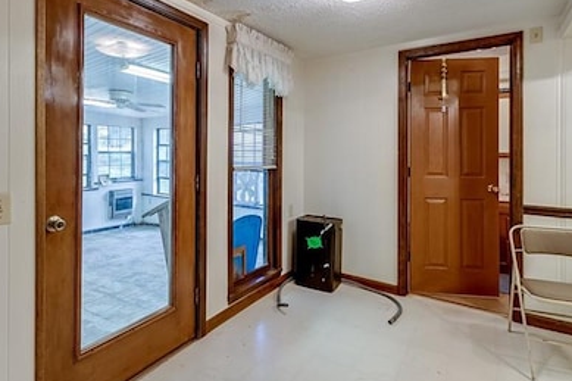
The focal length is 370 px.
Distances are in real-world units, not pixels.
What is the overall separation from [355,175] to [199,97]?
69.2 inches

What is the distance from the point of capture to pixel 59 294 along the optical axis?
1.70 meters

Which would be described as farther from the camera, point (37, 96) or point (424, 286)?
point (424, 286)

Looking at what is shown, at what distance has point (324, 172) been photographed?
3737mm

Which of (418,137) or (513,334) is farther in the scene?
(418,137)

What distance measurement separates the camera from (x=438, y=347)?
2.56 meters

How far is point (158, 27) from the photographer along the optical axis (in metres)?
2.05

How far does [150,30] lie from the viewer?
201cm

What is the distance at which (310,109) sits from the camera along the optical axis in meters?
3.75

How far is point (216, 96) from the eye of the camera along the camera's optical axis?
8.36 ft

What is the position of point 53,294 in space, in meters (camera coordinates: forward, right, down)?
(1.67, -1.06, 0.46)

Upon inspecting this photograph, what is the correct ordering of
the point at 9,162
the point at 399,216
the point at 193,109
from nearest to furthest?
the point at 9,162 → the point at 193,109 → the point at 399,216

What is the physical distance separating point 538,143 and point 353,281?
6.24 ft

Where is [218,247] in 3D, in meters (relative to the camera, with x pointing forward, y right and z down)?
(2.69, -0.50, 0.39)

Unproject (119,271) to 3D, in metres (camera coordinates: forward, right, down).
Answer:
(2.06, -0.93, 0.44)

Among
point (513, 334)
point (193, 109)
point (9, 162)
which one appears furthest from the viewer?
point (513, 334)

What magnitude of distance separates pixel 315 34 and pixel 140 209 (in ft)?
6.33

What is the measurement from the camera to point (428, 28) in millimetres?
2815

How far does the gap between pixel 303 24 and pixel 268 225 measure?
1.77m

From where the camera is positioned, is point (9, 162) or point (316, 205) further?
point (316, 205)

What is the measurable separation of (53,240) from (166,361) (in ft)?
3.46

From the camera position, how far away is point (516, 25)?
9.00 feet

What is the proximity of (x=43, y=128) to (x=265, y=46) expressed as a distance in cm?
196
